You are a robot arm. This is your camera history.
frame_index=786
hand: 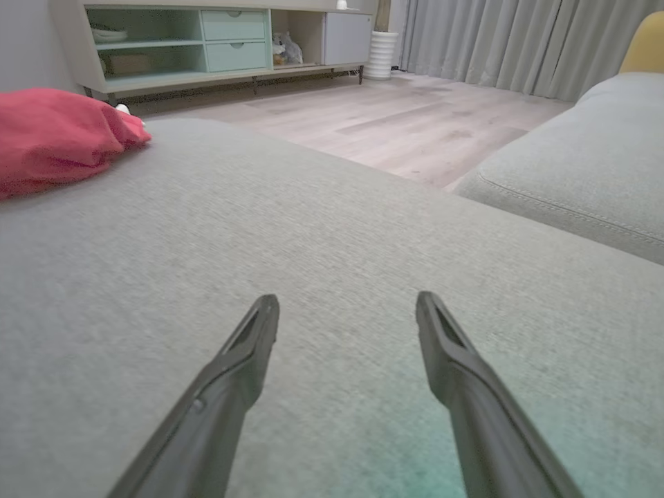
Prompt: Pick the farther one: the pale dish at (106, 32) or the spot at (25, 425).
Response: pale dish at (106, 32)

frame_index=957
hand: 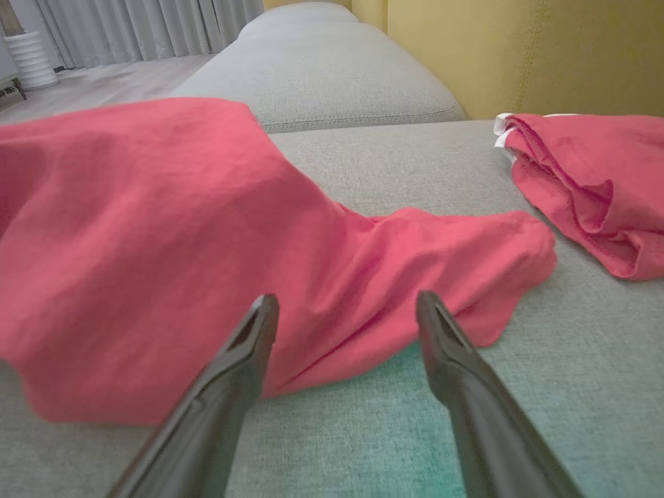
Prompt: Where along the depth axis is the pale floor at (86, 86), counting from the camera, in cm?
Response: 251.2

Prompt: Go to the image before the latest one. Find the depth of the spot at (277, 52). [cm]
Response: 239.2

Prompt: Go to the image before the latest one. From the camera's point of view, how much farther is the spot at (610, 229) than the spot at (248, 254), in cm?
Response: 17.0

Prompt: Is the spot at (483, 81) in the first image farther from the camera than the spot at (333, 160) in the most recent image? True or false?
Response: true

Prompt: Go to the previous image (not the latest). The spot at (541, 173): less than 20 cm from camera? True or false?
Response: false

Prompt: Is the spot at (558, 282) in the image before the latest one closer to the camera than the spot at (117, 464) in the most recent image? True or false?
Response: false

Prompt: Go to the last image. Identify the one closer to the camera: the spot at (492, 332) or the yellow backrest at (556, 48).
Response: spot at (492, 332)

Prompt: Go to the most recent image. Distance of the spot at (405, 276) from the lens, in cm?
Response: 14.2

